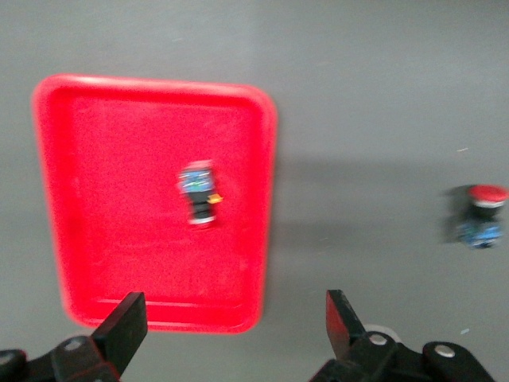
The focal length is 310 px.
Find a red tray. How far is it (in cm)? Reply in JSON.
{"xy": [119, 138], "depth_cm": 37.5}
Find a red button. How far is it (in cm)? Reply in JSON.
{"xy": [487, 192], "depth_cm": 37.9}
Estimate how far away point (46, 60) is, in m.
0.348
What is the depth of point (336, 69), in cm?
35.6
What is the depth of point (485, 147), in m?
0.387
